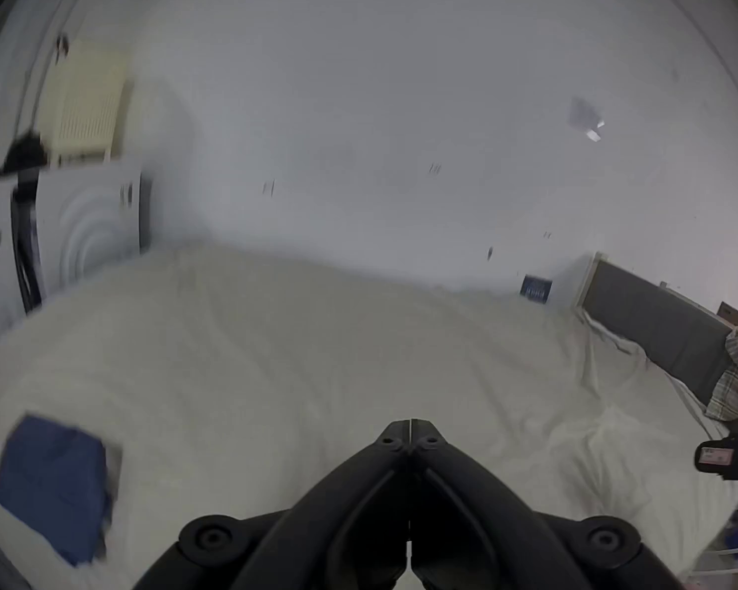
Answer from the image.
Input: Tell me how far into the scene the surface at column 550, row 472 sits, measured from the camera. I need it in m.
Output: 0.345 m
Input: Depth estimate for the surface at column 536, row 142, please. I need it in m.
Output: 0.970 m
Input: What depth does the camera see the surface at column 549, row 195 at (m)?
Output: 1.053 m
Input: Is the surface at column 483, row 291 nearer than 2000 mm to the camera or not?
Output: yes
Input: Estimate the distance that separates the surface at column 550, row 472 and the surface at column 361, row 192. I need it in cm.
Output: 106.7 cm
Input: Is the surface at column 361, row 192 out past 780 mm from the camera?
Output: yes
